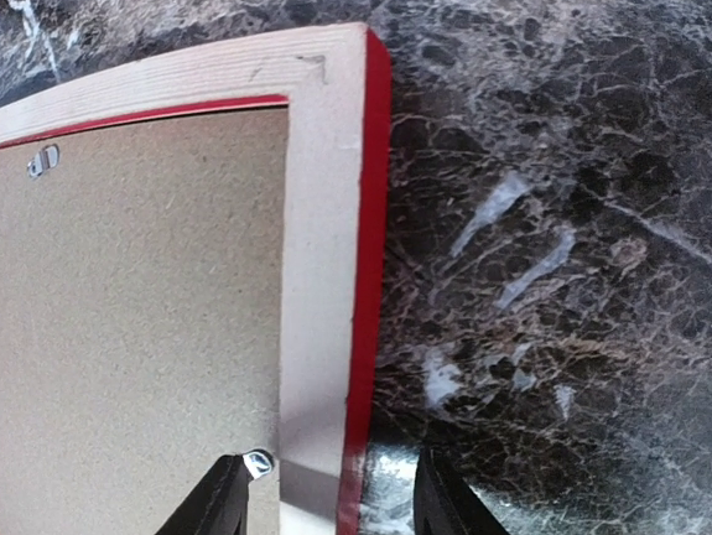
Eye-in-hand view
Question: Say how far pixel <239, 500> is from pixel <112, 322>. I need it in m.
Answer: Approx. 0.072 m.

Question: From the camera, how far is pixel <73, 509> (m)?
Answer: Approx. 0.152 m.

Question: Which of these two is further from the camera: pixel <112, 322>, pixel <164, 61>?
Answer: Pixel <112, 322>.

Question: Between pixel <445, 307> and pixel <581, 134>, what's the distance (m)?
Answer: Approx. 0.050 m.

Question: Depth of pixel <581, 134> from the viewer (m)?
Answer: Approx. 0.081 m.

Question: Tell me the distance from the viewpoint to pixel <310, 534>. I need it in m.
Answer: Approx. 0.093 m.

